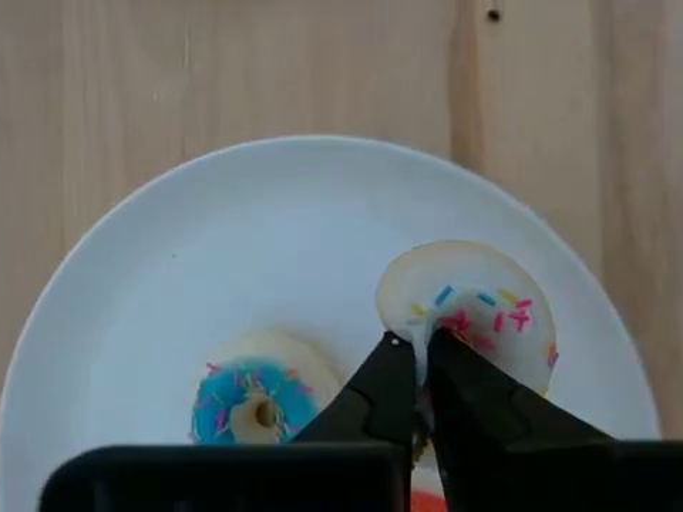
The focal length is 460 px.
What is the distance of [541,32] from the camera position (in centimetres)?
14.9

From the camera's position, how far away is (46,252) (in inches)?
6.68

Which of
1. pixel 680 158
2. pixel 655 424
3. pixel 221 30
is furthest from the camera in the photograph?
pixel 221 30

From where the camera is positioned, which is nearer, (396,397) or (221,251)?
(396,397)

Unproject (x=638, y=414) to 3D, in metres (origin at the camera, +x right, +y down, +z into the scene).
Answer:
(0.080, 0.043, 0.118)

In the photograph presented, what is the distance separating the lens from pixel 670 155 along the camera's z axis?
141 mm

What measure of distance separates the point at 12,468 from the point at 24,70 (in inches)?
5.37

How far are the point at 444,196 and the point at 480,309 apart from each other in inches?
1.80

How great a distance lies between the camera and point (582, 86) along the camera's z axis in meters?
0.146

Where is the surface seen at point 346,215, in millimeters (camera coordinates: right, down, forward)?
(2, -12, 140)

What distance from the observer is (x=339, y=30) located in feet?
0.520

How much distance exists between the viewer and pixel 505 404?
0.218 ft

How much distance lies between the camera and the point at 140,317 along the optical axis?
0.145 metres

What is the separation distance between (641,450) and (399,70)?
0.144 metres

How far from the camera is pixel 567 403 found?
123 mm

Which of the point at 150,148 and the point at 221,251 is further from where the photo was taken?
the point at 150,148

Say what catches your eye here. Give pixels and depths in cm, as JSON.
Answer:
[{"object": "smooth white plate", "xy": [195, 270], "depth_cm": 14.5}, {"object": "tiny white-pink donut", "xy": [470, 316], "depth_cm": 9.7}]
